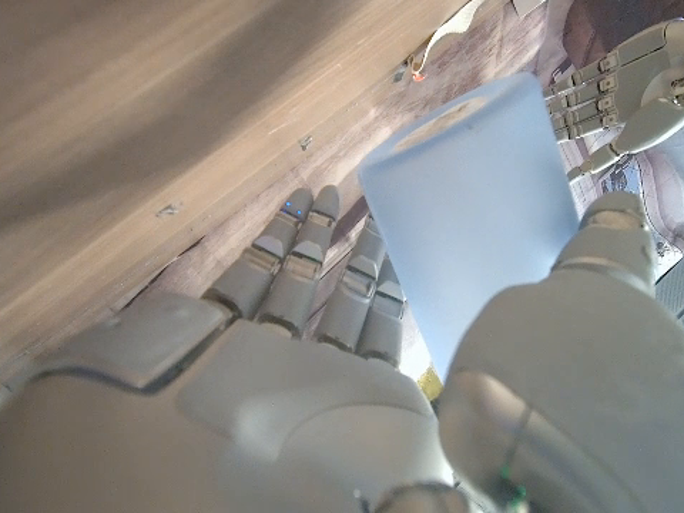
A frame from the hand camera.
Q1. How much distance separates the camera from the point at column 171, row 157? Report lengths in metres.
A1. 0.147 metres.

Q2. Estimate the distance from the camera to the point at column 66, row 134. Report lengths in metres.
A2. 0.084 metres.

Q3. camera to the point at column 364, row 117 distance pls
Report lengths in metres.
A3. 0.732 metres.

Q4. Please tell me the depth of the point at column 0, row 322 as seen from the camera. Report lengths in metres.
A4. 0.193 metres.

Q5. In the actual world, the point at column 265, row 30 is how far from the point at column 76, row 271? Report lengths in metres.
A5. 0.193 metres.

